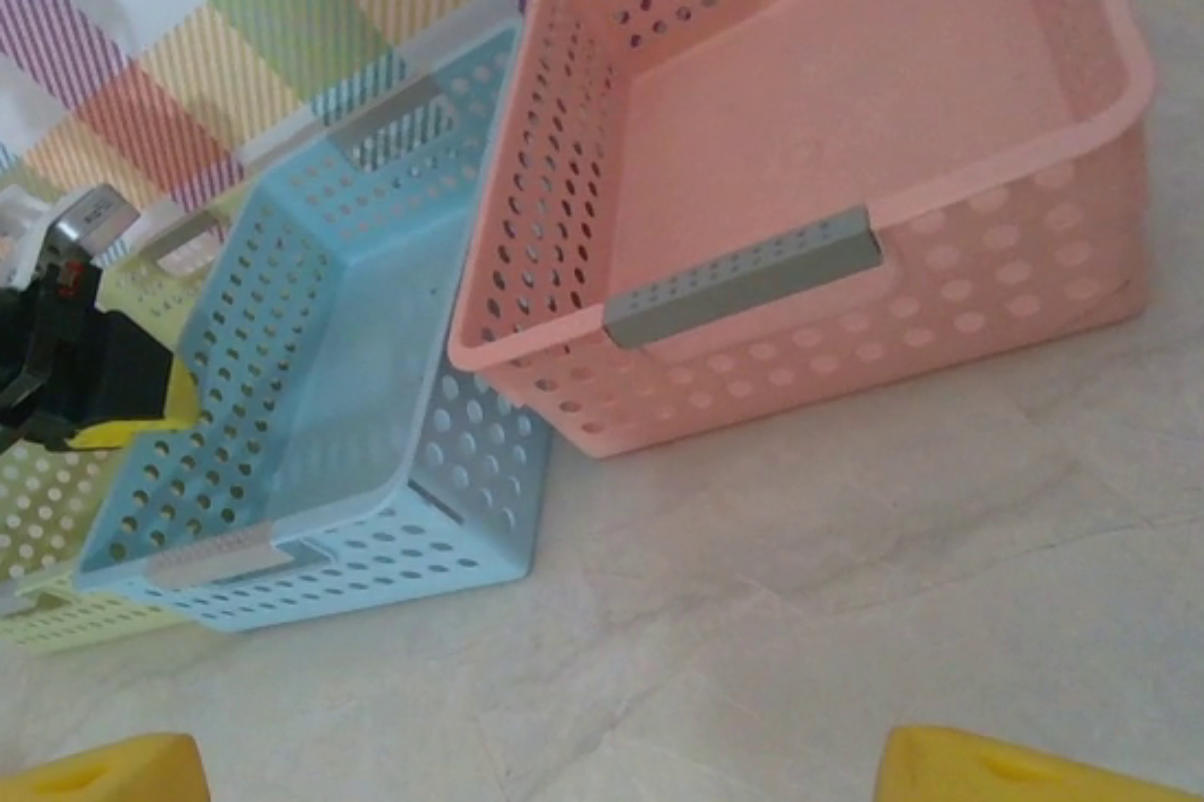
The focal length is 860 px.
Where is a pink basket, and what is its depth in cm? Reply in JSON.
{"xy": [814, 161], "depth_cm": 36.5}
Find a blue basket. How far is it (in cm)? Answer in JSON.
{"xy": [351, 474], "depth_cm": 44.4}
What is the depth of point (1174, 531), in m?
0.216
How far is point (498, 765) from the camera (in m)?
0.299
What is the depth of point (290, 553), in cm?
30.4
